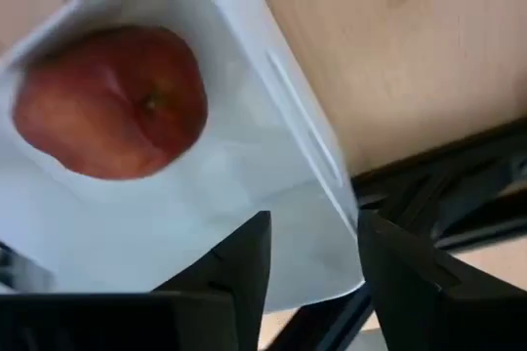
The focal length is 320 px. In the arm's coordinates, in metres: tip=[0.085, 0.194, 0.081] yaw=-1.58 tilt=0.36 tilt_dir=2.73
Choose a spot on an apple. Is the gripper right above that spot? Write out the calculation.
Apple: pixel (111, 108)
Going straight down, the gripper lands at: (335, 110)
Error right in the picture ≈ -0.087 m
Error up in the picture ≈ 0.025 m
Picture right, in the arm's axes = (cos(yaw), sin(yaw)) = (cos(-1.58), sin(-1.58)) = (-0.009, -1.000)
Picture up, in the arm's axes = (-sin(yaw), cos(yaw)) = (1.000, -0.009)
Move = error right × picture right + error up × picture up = -0.087 × (-0.009, -1.000) + 0.025 × (1.000, -0.009) = (0.026, 0.087) m
Target = tip + move = (0.085, 0.194) + (0.026, 0.087) = (0.111, 0.281) m
Length of the move = √(0.026² + 0.087²) = 0.091 m
Lined up (within 0.02 m)? 0.091 ≥ 0.02, so no
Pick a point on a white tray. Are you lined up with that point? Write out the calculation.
White tray: pixel (115, 234)
Going straight down, the gripper lands at: (335, 110)
Error right in the picture ≈ -0.156 m
Error up in the picture ≈ -0.103 m
Picture right, in the arm's axes = (cos(yaw), sin(yaw)) = (cos(-1.58), sin(-1.58)) = (-0.009, -1.000)
Picture up, in the arm's axes = (-sin(yaw), cos(yaw)) = (1.000, -0.009)
Move = error right × picture right + error up × picture up = -0.156 × (-0.009, -1.000) + (-0.103) × (1.000, -0.009) = (-0.102, 0.157) m
Target = tip + move = (0.085, 0.194) + (-0.102, 0.157) = (-0.017, 0.351) m
Length of the move = √((-0.102)² + 0.157²) = 0.187 m
Lined up (within 0.02 m)? 0.187 ≥ 0.02, so no
